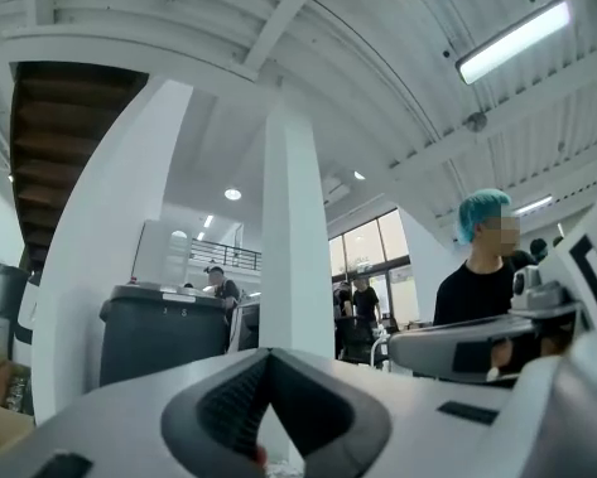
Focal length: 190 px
**Question:** What's the camera's distance to the surface at (179,179) in cm?
**Answer:** 435 centimeters

**Question:** Along the viewing direction, how far away is the surface at (236,93) in cm?
**Answer:** 107 centimeters

**Question:** The surface at (289,153) vs the surface at (374,180), which is nearer the lens?
**Answer:** the surface at (289,153)

**Question:** From this vantage point, how far off is the surface at (165,275) in cm?
**Answer:** 156 centimeters

**Question:** For my depth test, please say which of the surface at (153,204) and the surface at (420,197) is the farther object.
**Answer:** the surface at (420,197)

**Question:** Between the surface at (179,179) and the surface at (420,197), what's the distance in cm?
**Answer:** 525 centimeters

